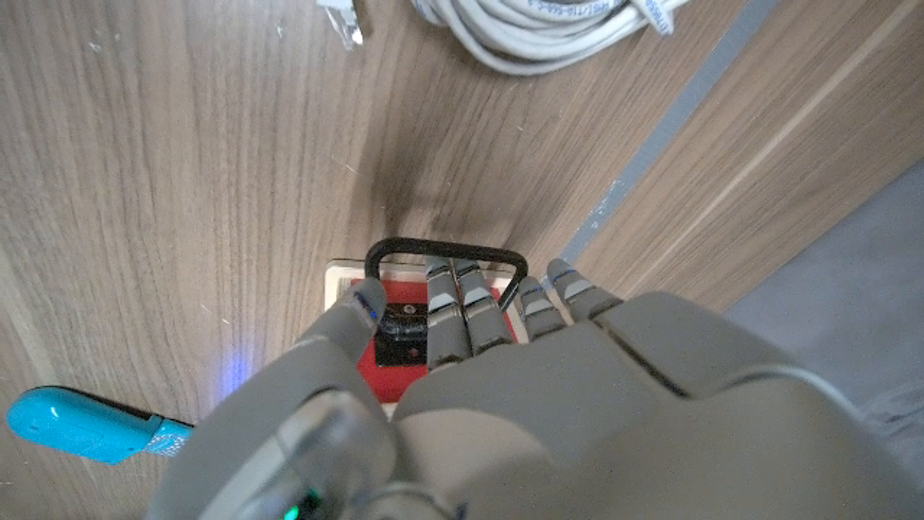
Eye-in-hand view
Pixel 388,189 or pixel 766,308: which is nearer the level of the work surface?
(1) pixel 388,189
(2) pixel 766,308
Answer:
(1)
